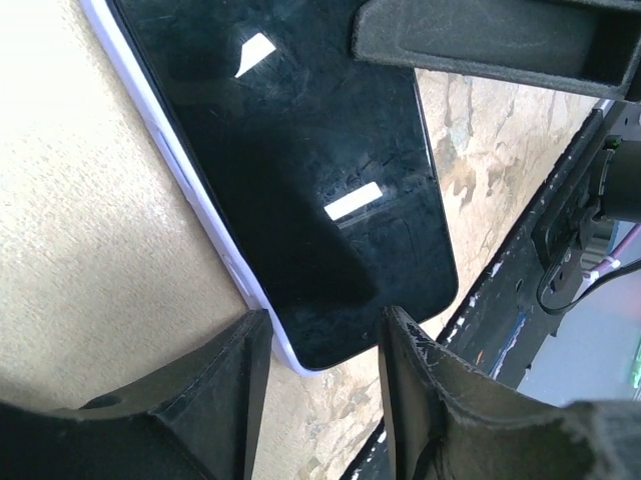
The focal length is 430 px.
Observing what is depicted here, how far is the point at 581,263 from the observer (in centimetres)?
34.7

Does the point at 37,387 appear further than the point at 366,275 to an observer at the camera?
No

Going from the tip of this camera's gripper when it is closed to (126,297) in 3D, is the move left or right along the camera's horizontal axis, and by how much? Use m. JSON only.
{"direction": "left", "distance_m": 0.059}

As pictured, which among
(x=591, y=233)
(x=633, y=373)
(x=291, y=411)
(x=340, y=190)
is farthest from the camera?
(x=633, y=373)

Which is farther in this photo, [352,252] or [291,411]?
[291,411]

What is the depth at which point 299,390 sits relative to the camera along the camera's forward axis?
182mm

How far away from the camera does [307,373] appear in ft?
0.545

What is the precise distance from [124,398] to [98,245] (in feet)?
0.196

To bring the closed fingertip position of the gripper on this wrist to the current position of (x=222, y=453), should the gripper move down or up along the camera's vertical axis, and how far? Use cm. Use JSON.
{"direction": "down", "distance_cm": 1.8}

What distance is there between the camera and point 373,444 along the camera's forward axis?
0.223 meters

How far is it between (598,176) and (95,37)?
0.333m

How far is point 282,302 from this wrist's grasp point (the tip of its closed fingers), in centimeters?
1.6

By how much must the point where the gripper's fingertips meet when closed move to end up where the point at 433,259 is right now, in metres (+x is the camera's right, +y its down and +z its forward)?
(0.045, -0.018, 0.028)

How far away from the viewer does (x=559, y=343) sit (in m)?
0.360

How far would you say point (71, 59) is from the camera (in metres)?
0.109

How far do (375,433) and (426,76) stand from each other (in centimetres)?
18.0

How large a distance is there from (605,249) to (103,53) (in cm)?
40.9

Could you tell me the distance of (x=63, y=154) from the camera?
0.112m

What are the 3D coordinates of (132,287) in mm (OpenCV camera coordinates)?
(-55, 14, 129)

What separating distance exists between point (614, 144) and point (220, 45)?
0.322 meters

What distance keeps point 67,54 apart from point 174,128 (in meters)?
0.029

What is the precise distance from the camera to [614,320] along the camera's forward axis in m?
0.463

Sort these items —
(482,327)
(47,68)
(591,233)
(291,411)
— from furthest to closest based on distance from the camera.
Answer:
(591,233)
(482,327)
(291,411)
(47,68)

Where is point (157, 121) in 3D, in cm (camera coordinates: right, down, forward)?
(-4.2, -3.1, 11.5)

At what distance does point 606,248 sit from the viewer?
1.218ft

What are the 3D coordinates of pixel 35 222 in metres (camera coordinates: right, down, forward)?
(-0.070, -0.004, 0.111)

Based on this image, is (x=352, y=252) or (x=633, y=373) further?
(x=633, y=373)
